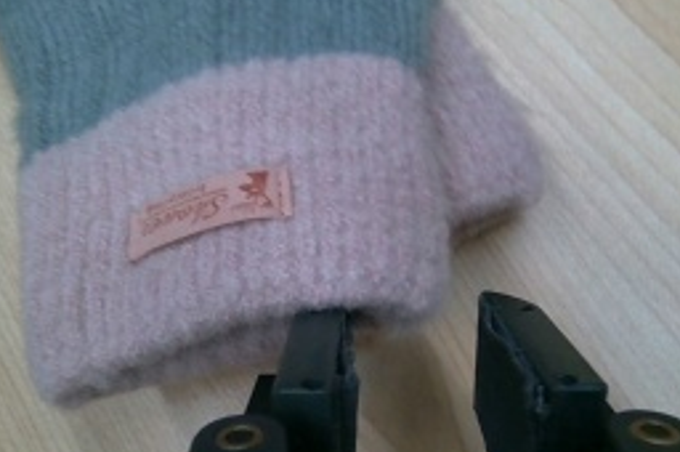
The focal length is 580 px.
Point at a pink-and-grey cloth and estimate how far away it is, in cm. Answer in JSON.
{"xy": [192, 81], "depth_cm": 11.1}
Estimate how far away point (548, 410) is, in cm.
7.1
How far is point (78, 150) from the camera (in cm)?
11.5
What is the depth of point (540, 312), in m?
0.090
